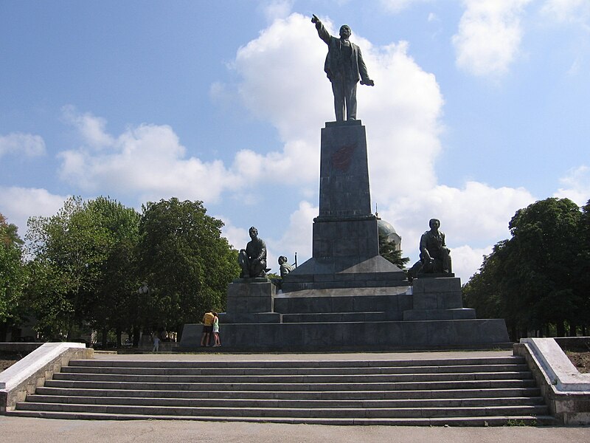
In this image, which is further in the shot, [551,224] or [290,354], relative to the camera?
[551,224]

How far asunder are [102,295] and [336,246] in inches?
1017

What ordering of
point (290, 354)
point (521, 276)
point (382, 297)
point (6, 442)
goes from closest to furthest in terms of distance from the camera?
point (6, 442), point (290, 354), point (382, 297), point (521, 276)

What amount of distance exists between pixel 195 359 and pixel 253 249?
6.29 m

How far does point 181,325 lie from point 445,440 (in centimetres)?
3665

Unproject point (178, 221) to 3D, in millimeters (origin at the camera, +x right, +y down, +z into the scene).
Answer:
(-8174, 26, 40750)

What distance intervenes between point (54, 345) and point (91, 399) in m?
2.70

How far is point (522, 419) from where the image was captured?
30.7 feet

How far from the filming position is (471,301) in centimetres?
5625

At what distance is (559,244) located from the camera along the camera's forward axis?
1425 inches

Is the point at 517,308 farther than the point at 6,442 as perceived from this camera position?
Yes

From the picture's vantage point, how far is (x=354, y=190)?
2203 cm

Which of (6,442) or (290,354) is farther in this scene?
(290,354)

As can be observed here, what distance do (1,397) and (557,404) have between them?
33.0 ft

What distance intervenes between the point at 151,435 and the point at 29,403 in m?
3.92

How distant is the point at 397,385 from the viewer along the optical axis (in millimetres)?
10648

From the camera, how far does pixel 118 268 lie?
41.6 metres

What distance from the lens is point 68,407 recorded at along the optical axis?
36.1 ft

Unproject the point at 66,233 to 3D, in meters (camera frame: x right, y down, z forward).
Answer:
(-15.24, 0.81, 38.66)

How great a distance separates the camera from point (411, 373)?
11117mm

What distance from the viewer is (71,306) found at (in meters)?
38.3

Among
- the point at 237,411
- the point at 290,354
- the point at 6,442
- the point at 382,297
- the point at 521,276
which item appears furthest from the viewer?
the point at 521,276

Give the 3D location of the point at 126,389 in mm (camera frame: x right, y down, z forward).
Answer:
(-3365, 3350, 11562)
